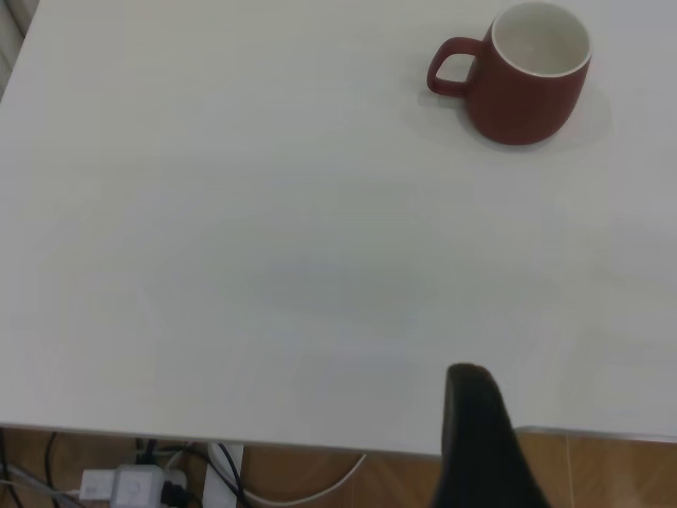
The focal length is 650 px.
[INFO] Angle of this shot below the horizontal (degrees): 64 degrees
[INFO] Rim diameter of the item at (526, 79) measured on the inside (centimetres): 7.0 centimetres
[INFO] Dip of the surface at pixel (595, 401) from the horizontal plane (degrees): 0 degrees
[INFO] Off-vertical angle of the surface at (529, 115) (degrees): 1 degree
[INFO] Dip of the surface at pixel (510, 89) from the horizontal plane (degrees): 90 degrees
